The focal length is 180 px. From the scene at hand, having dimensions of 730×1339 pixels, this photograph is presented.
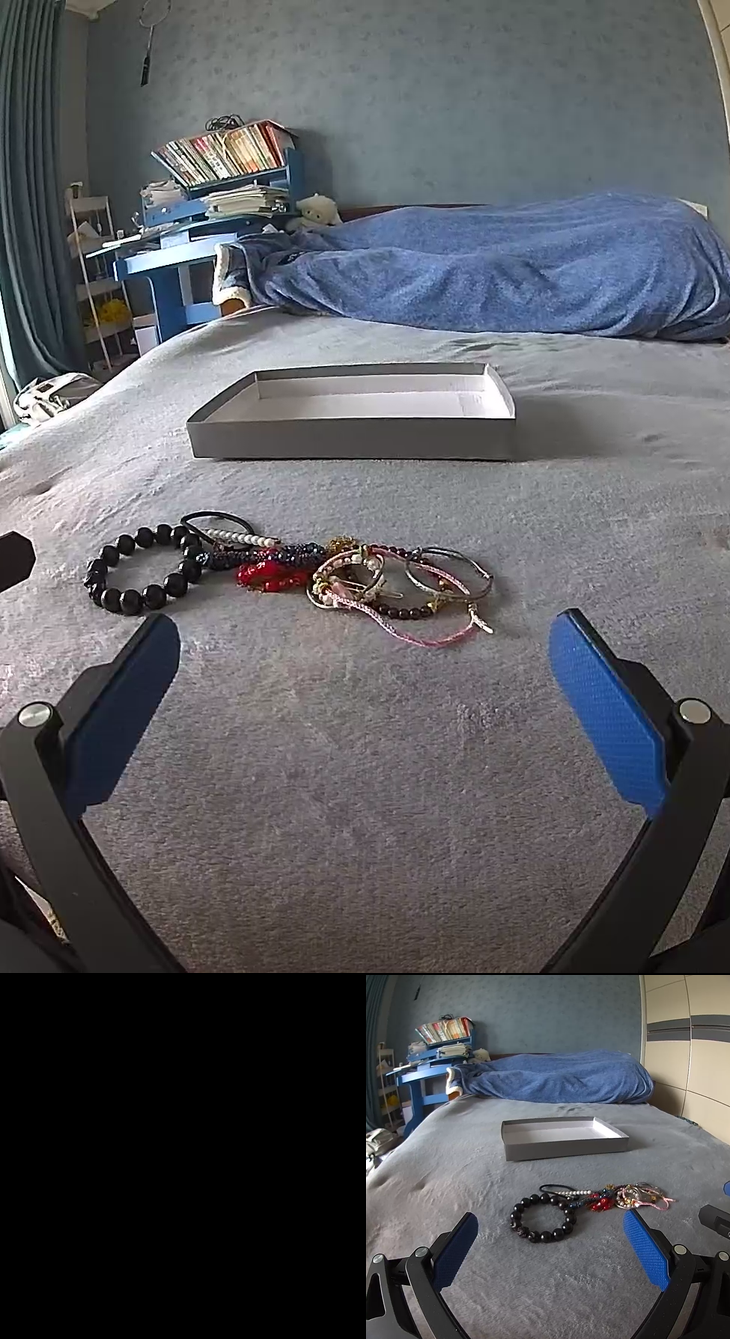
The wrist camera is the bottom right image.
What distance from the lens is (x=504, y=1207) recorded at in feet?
0.80

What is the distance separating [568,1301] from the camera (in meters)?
0.12

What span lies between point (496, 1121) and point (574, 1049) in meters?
1.59

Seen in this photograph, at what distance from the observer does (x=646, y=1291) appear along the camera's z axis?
0.12 metres

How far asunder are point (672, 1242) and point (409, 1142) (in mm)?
655

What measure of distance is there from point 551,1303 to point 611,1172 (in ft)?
0.86

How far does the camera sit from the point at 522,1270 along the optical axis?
153mm

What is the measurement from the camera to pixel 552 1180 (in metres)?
0.30

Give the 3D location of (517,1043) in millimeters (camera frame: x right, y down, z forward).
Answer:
(-317, -1185, 1613)

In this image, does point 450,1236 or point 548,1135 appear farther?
point 548,1135

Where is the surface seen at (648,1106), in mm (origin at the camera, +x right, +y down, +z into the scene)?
(684, -356, 1072)

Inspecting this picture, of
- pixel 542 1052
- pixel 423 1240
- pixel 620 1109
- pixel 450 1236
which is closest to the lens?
pixel 450 1236

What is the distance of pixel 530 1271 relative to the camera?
0.15 metres

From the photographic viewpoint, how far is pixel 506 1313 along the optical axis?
0.11 m

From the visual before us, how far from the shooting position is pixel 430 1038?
1225 mm

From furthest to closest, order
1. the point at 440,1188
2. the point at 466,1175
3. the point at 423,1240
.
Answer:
the point at 466,1175 > the point at 440,1188 > the point at 423,1240

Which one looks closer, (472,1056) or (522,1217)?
(522,1217)

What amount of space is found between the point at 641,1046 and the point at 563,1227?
2.39m

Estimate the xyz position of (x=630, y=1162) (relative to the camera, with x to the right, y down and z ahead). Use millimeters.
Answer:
(182, 10, 370)

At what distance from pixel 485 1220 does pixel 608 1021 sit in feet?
7.44

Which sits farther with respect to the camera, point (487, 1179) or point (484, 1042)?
point (484, 1042)

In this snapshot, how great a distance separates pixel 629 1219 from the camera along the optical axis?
0.10m

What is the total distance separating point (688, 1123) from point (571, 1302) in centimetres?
98.4
